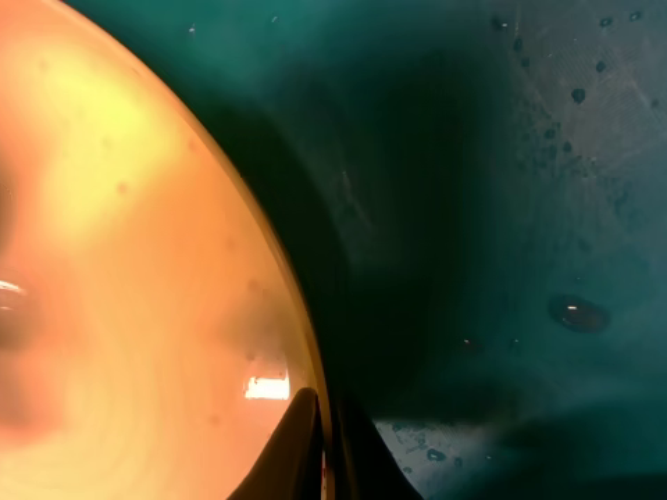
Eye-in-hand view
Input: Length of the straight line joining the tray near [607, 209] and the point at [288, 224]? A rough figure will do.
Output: The distance is about 6 cm.
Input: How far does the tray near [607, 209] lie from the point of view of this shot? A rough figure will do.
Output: Somewhere near 8 cm.
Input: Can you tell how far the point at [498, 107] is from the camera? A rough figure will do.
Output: Around 8 cm.
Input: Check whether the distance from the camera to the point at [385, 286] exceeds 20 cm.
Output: No.
